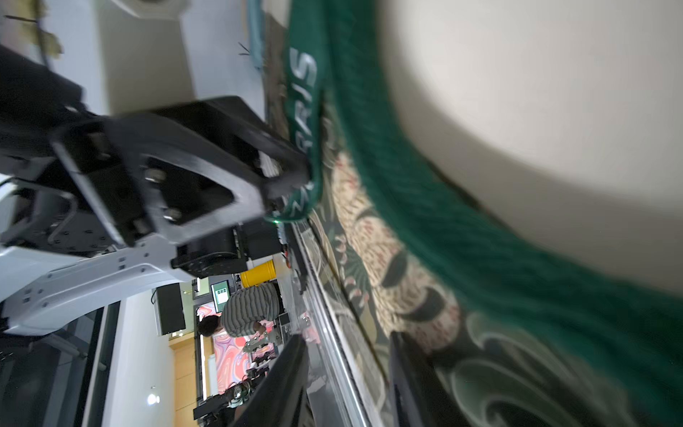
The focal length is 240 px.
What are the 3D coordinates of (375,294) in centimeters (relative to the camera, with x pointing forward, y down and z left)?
(11.2, 3.5, -1.6)

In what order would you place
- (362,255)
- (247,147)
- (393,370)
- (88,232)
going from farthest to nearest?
1. (88,232)
2. (247,147)
3. (362,255)
4. (393,370)

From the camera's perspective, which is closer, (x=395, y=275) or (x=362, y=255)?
(x=395, y=275)

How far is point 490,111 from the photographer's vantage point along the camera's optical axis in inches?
1.80

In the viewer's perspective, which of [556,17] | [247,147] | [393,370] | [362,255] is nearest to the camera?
[556,17]

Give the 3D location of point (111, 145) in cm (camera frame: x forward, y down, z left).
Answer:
(10.9, -2.9, 10.3)

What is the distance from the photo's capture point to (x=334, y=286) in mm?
162

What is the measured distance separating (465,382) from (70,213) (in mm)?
258

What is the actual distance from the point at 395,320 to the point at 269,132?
0.103 metres

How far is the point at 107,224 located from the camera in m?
0.116

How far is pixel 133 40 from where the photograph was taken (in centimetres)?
11.0

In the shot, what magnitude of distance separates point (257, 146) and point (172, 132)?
0.119 ft

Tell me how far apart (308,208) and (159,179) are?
75 millimetres

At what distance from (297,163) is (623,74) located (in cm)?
10.6

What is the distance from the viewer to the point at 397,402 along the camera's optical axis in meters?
0.086

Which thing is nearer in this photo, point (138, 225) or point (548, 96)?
point (548, 96)

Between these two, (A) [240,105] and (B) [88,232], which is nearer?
(A) [240,105]

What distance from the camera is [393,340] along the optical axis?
0.091 metres

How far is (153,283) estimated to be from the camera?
1.038 feet

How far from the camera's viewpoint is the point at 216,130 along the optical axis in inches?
5.34

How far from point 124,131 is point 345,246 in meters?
0.111

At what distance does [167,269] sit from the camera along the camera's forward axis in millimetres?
309

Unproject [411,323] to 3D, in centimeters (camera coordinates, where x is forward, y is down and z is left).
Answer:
(9.3, 3.9, -2.7)
